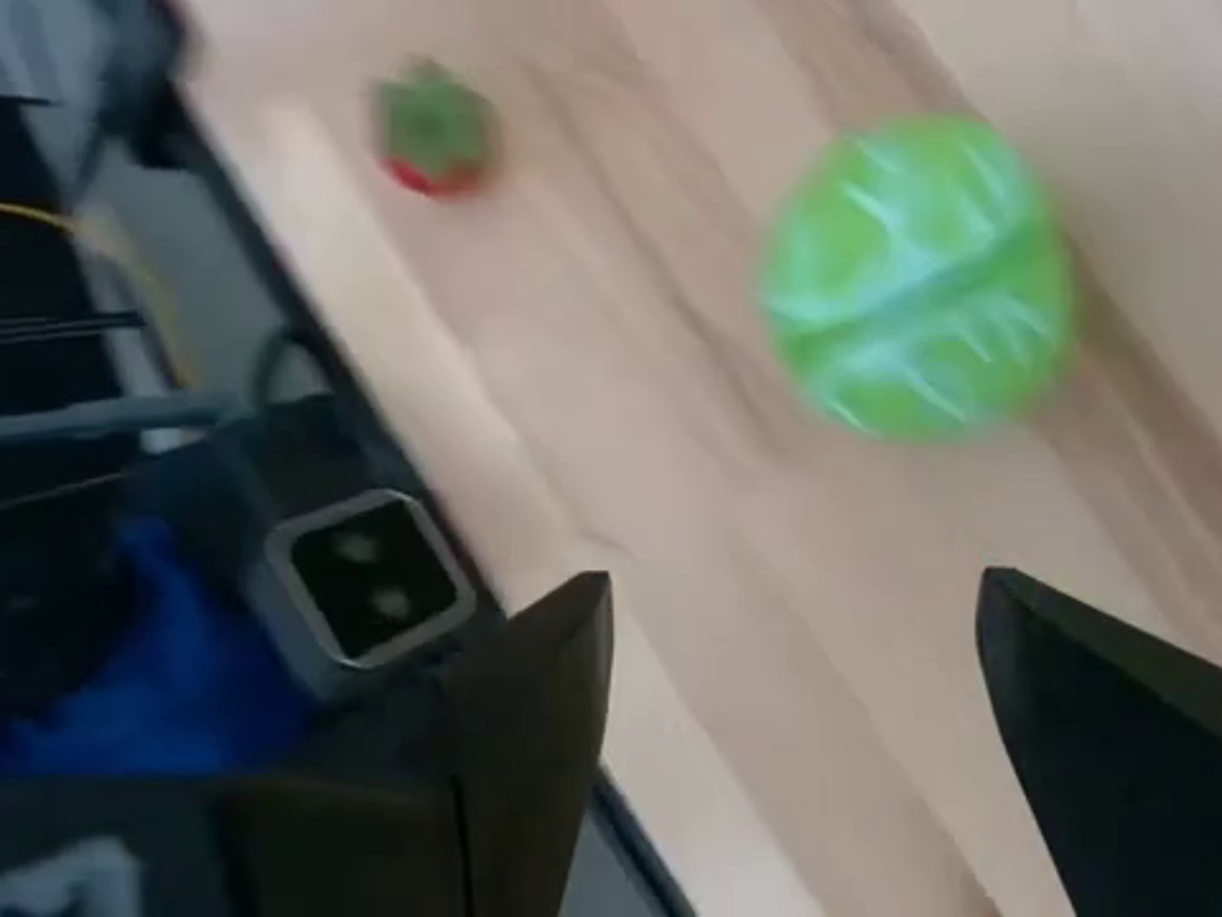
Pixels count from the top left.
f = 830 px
**Question:** So between the bright green ball and the small red strawberry at (431,110), which one is the smaller item in reality? Format: JSON
**Answer:** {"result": "small red strawberry"}

**Question:** in the picture, is the small red strawberry at (431,110) down or up relative to the bright green ball? Format: JSON
**Answer:** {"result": "up"}

**Question:** For the bright green ball to reach the small red strawberry at (431,110), which depth direction relative to the camera is needed: farther or closer? Format: JSON
**Answer:** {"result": "farther"}

**Question:** Move the bright green ball, not the camera: which way, horizontally, gets it centred in the image? Format: JSON
**Answer:** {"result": "left"}

**Question:** Imagine someone sliding the small red strawberry at (431,110) over to the bright green ball. Right or left, in the image? Format: JSON
**Answer:** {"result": "right"}

